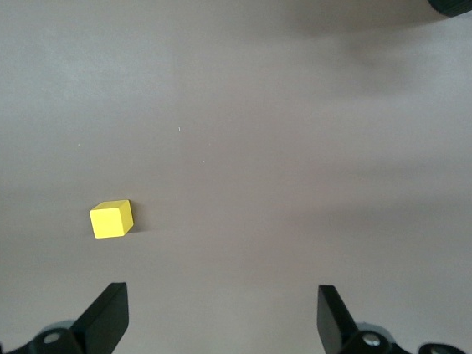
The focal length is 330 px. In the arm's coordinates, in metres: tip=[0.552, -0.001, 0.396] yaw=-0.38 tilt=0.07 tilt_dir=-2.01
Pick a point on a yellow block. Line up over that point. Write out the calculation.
Yellow block: pixel (112, 220)
Where the gripper would land: (239, 167)
Offset right in the picture ≈ -0.205 m
Offset up in the picture ≈ -0.075 m
Picture right, in the arm's axes = (cos(yaw), sin(yaw)) = (cos(-0.38), sin(-0.38)) = (0.929, -0.371)
Picture up, in the arm's axes = (-sin(yaw), cos(yaw)) = (0.371, 0.929)
Move = offset right × picture right + offset up × picture up = -0.205 × (0.929, -0.371) + (-0.075) × (0.371, 0.929) = (-0.218, 0.006) m
Target = tip + move = (0.552, -0.001) + (-0.218, 0.006) = (0.334, 0.005) m
Distance to move = √((-0.218)² + 0.006²) = 0.218 m
Lined up to begin with (within 0.02 m)? 0.218 ≥ 0.02, so no
